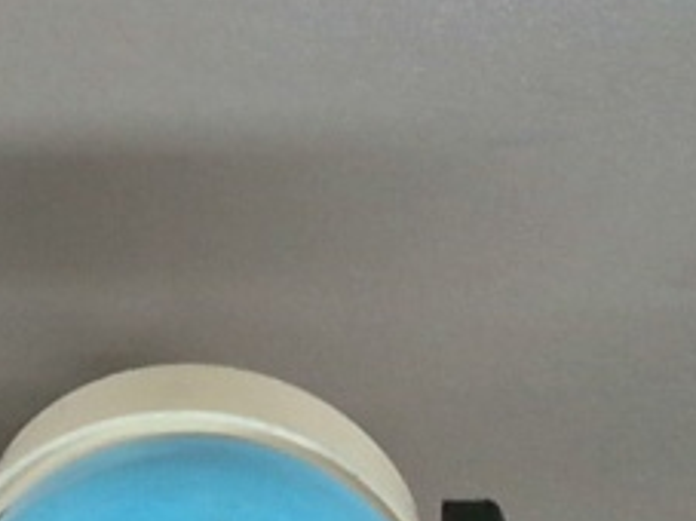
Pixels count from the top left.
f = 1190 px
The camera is 0.25m above the table.
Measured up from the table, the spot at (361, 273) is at 0.00m.
